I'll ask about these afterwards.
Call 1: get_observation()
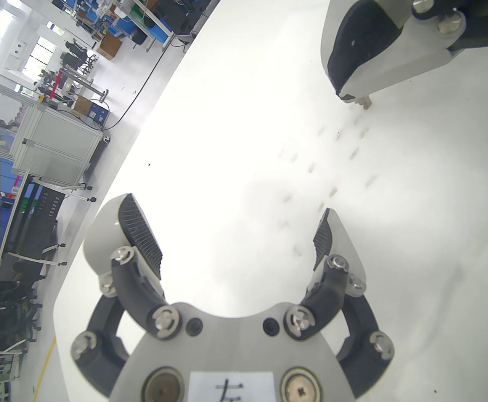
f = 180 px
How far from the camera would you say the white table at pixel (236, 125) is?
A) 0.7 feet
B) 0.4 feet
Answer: A)
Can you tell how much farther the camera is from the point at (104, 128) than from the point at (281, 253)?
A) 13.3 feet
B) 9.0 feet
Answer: B)
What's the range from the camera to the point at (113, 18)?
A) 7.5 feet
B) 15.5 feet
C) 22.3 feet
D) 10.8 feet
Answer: D)
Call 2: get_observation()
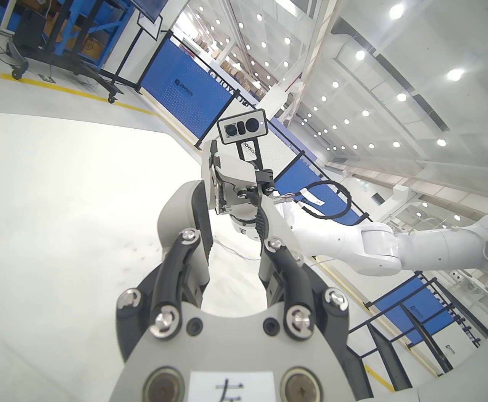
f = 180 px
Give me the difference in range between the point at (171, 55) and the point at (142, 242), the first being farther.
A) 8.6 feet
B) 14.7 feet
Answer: A)
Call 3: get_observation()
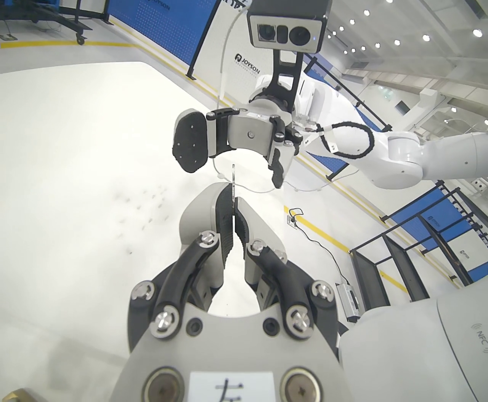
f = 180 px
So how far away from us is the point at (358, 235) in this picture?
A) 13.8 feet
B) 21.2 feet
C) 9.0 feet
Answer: C)
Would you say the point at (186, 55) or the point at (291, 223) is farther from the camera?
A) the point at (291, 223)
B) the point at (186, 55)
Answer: B)
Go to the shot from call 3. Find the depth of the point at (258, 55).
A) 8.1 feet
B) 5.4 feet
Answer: A)
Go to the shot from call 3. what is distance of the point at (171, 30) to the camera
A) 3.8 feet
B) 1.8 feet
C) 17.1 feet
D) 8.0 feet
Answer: D)
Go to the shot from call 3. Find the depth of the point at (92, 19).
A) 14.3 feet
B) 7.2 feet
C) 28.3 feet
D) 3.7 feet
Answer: B)
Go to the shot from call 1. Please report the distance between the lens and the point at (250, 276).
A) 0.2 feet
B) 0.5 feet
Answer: B)
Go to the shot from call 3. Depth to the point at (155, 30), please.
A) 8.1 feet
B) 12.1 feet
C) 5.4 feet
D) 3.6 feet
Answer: A)
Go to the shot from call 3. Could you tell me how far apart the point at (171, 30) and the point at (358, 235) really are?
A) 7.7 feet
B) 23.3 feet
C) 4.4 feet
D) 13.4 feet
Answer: D)
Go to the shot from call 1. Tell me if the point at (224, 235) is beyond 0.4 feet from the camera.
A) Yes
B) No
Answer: A)
